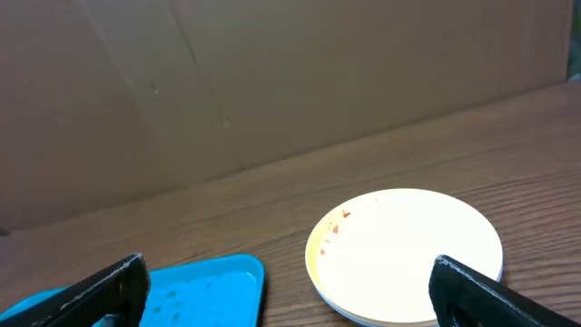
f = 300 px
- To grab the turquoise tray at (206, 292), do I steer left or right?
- Left
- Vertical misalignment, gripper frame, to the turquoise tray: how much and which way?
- 22.0 centimeters down
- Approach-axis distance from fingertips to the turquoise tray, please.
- ~18.6 centimeters
